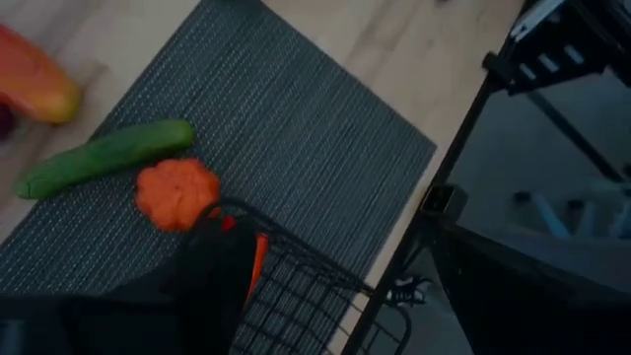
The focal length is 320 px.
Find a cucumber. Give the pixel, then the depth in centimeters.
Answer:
[104, 157], 30.3 centimeters

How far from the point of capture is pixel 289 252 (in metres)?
0.391

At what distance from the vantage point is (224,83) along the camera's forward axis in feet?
1.215

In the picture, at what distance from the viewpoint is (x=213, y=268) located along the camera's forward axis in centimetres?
7.2

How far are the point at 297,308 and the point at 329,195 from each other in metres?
0.146

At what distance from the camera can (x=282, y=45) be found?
0.393m

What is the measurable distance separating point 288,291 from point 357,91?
0.272 metres

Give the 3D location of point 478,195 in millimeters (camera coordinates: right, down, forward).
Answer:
(249, 24, 491)

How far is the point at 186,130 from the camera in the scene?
0.335m

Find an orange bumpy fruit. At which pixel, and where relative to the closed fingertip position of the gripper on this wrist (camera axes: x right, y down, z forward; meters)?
[176, 193], offset (-0.143, -0.006, 0.191)

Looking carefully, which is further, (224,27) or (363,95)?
(363,95)

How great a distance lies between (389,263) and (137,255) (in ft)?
1.022

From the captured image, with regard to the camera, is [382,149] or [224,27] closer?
[224,27]

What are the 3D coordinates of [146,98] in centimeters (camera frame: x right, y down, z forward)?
(-18.6, -8.9, 34.3)

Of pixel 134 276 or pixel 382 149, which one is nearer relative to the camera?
pixel 134 276

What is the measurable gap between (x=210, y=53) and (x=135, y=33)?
7.8 cm

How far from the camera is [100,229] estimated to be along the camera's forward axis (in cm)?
32.8

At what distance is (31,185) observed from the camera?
290mm

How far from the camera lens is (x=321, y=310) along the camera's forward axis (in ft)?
1.314
